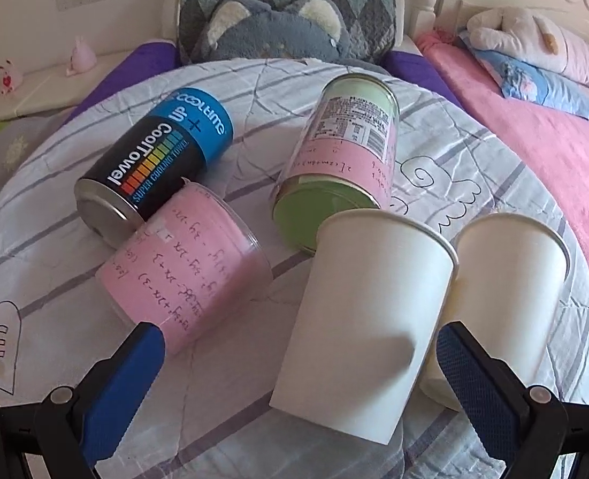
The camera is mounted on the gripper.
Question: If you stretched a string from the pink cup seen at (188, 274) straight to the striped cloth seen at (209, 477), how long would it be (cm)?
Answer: 9.8

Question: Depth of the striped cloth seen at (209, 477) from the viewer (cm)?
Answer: 12.1

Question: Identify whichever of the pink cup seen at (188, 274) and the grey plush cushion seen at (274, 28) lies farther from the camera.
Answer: grey plush cushion

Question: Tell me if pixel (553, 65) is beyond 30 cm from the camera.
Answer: Yep.

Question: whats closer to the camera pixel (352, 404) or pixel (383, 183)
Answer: pixel (352, 404)

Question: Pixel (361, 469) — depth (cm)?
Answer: 12.6

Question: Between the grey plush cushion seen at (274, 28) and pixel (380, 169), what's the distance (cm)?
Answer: 76.3

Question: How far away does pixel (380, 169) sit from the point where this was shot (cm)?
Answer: 17.6

